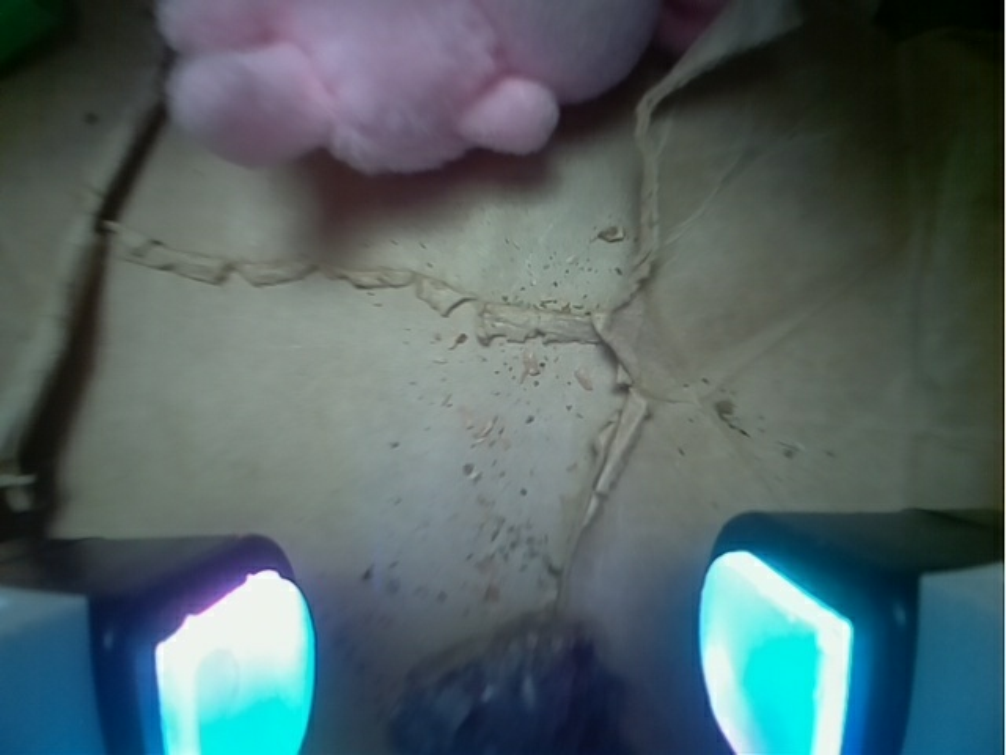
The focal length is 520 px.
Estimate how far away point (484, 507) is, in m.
0.095
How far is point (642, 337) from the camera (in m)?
0.096
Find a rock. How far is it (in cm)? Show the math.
Position in the image: (510, 708)
Opposite edges: (406, 683), (620, 683)
Apparent span = 620 - 406 = 214 px
Actual span ≈ 3.7 cm
Depth = focal length × actual span / apparent span = 520 × 3.7 / 214 = 9.0 cm
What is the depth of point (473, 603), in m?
0.091
